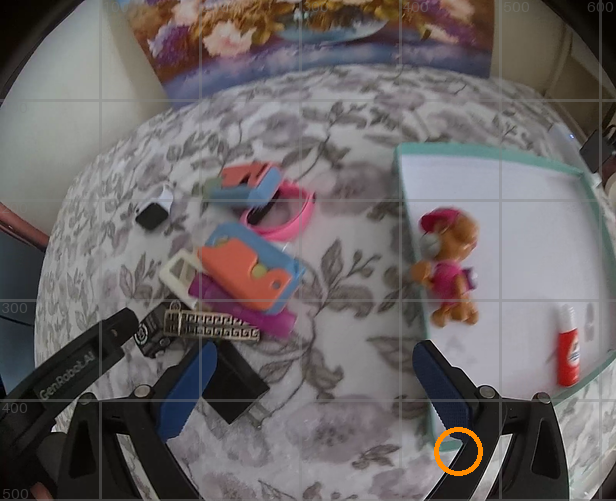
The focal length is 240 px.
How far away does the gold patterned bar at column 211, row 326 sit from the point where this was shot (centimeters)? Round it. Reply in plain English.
16 cm, roughly.
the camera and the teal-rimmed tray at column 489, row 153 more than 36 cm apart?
no
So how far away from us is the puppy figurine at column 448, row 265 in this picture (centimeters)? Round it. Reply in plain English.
It's about 13 cm away.
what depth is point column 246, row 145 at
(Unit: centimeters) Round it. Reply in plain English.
I'd say 24 cm.
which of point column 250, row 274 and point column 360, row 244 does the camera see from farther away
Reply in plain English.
Farther: point column 360, row 244
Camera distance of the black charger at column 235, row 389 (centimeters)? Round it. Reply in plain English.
Roughly 14 cm.
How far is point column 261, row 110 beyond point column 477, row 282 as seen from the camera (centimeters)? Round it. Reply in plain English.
By about 10 cm.
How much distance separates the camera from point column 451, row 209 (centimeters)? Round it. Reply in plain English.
Point column 451, row 209 sits about 13 cm away.
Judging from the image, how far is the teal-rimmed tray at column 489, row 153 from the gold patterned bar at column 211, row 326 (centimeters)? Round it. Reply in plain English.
They're about 29 cm apart.
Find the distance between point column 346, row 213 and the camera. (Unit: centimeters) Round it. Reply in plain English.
Estimated at 19 cm.
